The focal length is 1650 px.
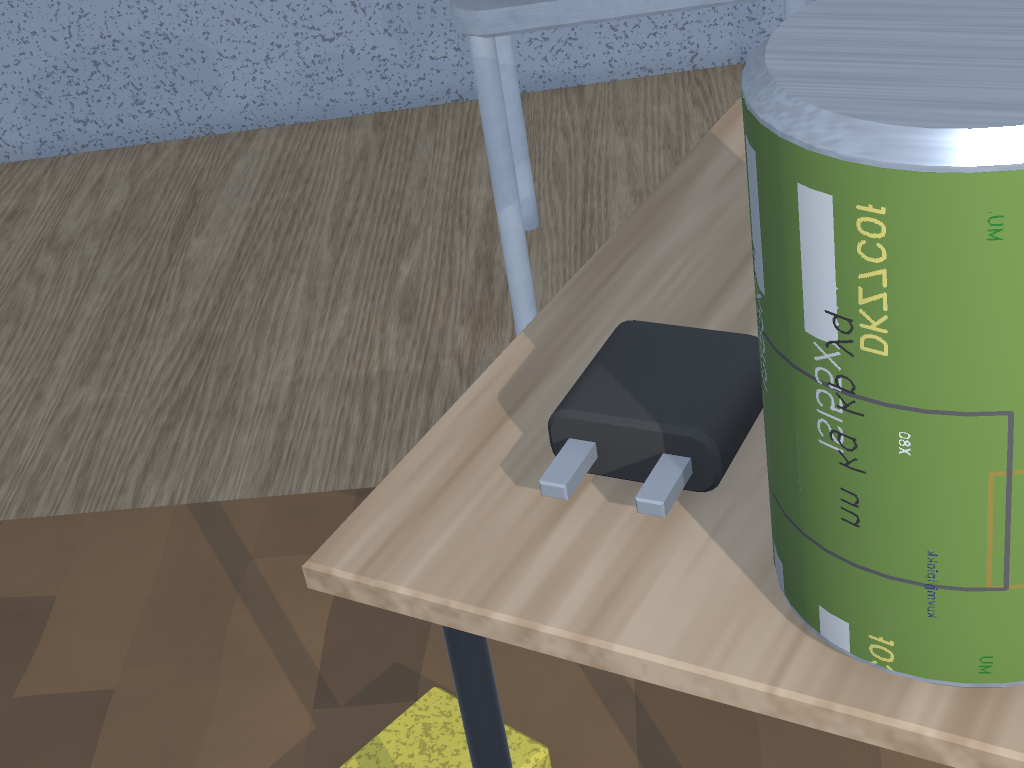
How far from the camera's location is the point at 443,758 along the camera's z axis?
580 millimetres

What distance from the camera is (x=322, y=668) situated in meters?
0.678

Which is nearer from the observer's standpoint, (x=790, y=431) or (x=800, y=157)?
(x=800, y=157)

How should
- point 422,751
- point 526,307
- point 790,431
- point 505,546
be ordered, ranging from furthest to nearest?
point 526,307 → point 422,751 → point 505,546 → point 790,431

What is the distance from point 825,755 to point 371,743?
0.165 m

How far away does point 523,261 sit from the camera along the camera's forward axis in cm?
187.2

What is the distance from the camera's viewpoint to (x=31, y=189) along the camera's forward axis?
2.629 metres

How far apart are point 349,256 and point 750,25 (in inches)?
31.15

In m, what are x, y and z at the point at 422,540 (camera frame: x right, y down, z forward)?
(-0.019, 0.034, 0.354)

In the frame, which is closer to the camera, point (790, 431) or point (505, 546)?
point (790, 431)

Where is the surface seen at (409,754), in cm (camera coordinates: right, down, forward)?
(-3.6, 13.1, 58.4)

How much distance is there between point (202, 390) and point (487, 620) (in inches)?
69.01

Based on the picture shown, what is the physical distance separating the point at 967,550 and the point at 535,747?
0.328 metres

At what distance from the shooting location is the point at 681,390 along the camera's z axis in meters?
0.358

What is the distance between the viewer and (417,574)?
345 millimetres

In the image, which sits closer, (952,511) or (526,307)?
(952,511)

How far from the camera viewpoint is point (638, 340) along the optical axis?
0.377m

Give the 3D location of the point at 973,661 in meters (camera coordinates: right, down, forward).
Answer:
(0.080, 0.048, 0.287)

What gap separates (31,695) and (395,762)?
19.2 centimetres

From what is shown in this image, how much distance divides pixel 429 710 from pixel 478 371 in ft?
4.579

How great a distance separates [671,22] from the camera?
261.1cm

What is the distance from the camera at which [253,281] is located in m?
2.264

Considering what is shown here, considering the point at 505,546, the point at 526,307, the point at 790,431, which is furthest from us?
the point at 526,307
